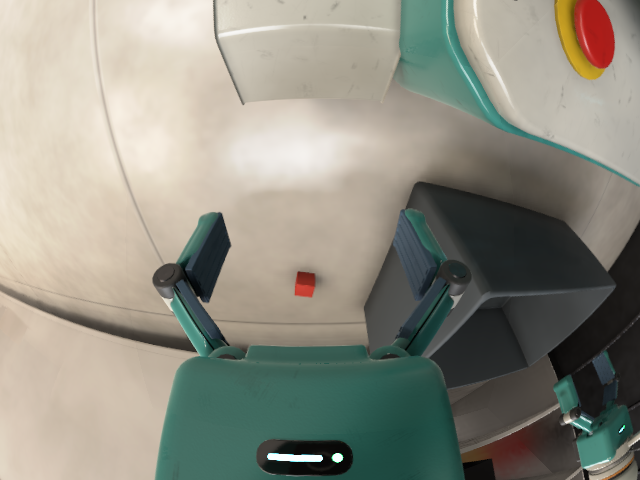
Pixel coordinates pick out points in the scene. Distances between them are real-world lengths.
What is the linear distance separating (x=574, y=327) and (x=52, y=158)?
1082 mm

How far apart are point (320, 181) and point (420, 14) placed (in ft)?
0.846

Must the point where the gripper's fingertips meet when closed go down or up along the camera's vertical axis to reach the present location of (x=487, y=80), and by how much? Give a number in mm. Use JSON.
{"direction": "up", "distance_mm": 51}

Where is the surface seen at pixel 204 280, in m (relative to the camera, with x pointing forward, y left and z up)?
(0.106, 0.054, -0.019)

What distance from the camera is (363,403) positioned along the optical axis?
4.5 cm

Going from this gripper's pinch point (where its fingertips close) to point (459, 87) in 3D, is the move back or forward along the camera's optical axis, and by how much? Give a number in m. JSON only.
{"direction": "back", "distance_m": 0.057}

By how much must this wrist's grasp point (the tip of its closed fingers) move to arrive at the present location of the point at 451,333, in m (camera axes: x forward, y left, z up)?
(0.068, -0.132, -0.098)

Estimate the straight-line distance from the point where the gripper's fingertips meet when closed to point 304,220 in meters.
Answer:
0.228

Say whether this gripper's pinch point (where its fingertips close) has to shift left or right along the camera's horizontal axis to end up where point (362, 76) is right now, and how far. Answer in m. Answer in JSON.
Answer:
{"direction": "right", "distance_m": 0.032}

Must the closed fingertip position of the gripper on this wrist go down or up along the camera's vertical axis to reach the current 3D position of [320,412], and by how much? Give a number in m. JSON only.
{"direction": "down", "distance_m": 0.044}

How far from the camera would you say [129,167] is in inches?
11.39

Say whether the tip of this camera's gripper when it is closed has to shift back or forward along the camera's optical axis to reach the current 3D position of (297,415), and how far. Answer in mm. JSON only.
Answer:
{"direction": "back", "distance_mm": 93}

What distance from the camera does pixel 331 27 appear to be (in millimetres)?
96

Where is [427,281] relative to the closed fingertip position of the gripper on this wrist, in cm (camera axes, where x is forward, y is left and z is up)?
(-3.5, -5.2, -2.6)

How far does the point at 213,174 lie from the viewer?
0.310 meters

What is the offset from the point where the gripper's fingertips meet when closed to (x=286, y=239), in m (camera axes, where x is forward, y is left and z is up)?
(0.249, 0.047, -0.007)

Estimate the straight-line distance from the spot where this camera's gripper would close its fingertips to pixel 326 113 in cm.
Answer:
19.1

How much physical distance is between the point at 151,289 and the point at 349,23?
601 mm

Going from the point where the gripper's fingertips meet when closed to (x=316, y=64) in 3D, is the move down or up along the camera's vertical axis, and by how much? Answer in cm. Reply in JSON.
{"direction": "up", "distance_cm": 9.9}

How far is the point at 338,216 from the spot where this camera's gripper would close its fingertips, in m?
0.226
